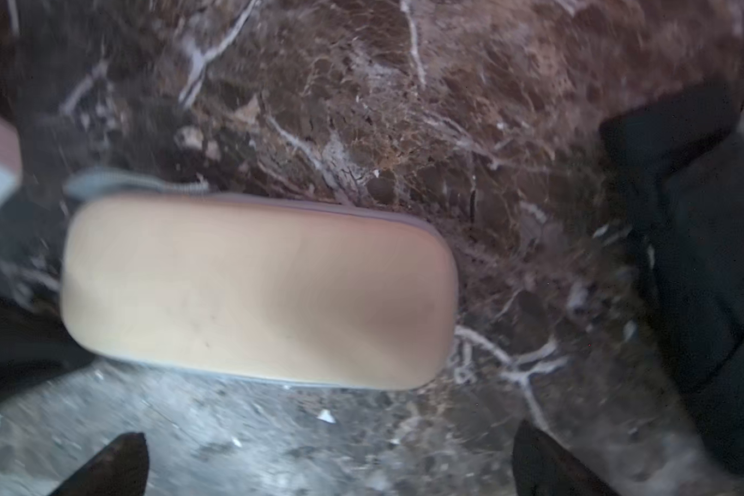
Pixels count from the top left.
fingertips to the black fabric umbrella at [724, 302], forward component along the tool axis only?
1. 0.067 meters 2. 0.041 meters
1
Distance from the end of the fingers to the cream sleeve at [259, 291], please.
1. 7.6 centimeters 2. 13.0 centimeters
1
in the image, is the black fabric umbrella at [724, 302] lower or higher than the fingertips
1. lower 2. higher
2
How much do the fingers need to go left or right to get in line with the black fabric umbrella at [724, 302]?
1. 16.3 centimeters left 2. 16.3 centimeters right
2
